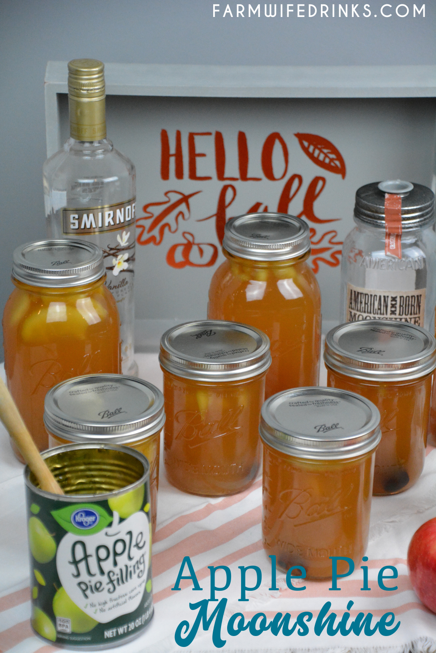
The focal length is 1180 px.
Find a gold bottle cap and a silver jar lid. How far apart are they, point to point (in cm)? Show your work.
Gold bottle cap: at (87, 99), depth ≈ 102.2 cm
Silver jar lid: at (104, 409), depth ≈ 88.7 cm
Difference in the image plane ≈ 26.0 cm
Depth difference = 102.2 - 88.7 = 13.5 cm
Straight-line distance = √(difference in the image plane² + depth difference²) = √(26.0² + 13.5²) = 29.3 cm
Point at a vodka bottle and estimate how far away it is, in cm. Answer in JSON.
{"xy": [95, 192], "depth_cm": 105.9}
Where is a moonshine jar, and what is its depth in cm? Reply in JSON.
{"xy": [317, 477], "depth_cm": 84.6}
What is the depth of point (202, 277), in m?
1.305
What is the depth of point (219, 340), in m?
0.966
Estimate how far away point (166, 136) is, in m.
1.235
